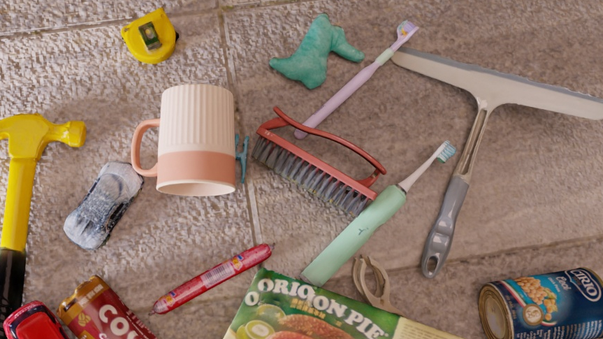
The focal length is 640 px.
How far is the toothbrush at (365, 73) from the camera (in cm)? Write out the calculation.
Edge pixels: (413, 23), (298, 138)
Real size parallel to the image plane ~ 18.7 cm
Apparent size = sqrt((413 - 298)**2 + (138 - 23)**2) = 163 px
Depth = focal length * real size / apparent size = 640 * 18.7 / 163 = 73.4 cm
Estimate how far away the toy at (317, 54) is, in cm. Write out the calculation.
Edge pixels: (289, 79), (343, 29)
Real size parallel to the image plane ~ 8.5 cm
Apparent size = sqrt((343 - 289)**2 + (79 - 29)**2) = 74 px
Depth = focal length * real size / apparent size = 640 * 8.5 / 74 = 73.5 cm
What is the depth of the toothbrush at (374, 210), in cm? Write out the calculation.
Edge pixels: (308, 282), (449, 141)
Real size parallel to the image plane ~ 21.7 cm
Apparent size = sqrt((449 - 308)**2 + (282 - 141)**2) = 199 px
Depth = focal length * real size / apparent size = 640 * 21.7 / 199 = 69.8 cm
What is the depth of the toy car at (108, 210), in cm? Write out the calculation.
Edge pixels: (131, 165), (76, 244)
Real size parallel to the image plane ~ 10.4 cm
Apparent size = sqrt((131 - 76)**2 + (244 - 165)**2) = 96 px
Depth = focal length * real size / apparent size = 640 * 10.4 / 96 = 69.3 cm
